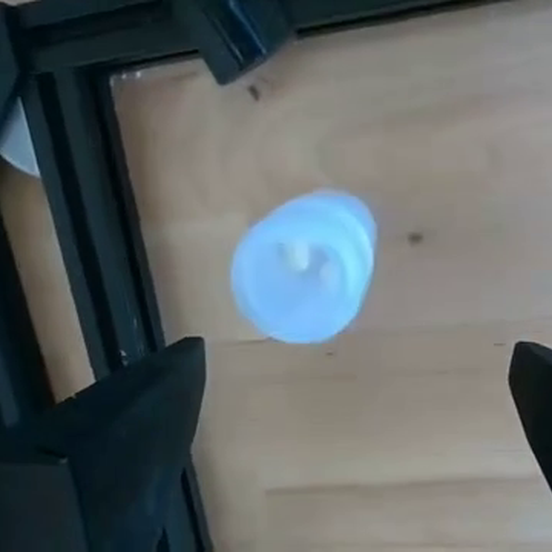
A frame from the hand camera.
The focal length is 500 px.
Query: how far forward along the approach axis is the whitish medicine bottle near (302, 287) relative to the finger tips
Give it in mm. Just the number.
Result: 12
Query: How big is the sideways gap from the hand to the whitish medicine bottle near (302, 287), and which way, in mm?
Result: left 13
